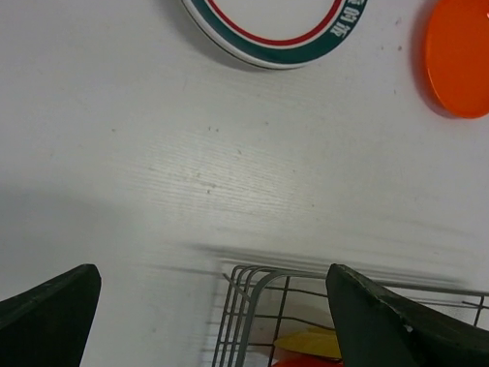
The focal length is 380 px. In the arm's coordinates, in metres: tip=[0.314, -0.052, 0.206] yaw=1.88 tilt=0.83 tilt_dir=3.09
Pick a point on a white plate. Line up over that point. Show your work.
White plate: at (275, 31)
Going straight down, the gripper lands at: (137, 219)
Gap right in the picture ≈ 0.129 m
Gap up in the picture ≈ 0.171 m
Picture right, in the arm's axes = (cos(yaw), sin(yaw)) = (cos(1.88), sin(1.88)) = (-0.304, 0.953)
Picture up, in the arm's axes = (-sin(yaw), cos(yaw)) = (-0.953, -0.304)
Move = gap right × picture right + gap up × picture up = 0.129 × (-0.304, 0.953) + 0.171 × (-0.953, -0.304) = (-0.202, 0.071) m
New position = tip + move = (0.314, -0.052) + (-0.202, 0.071) = (0.112, 0.019) m
Length of the move = √((-0.202)² + 0.071²) = 0.214 m
Lined up before the move (within 0.02 m)? 0.214 ≥ 0.02, so no
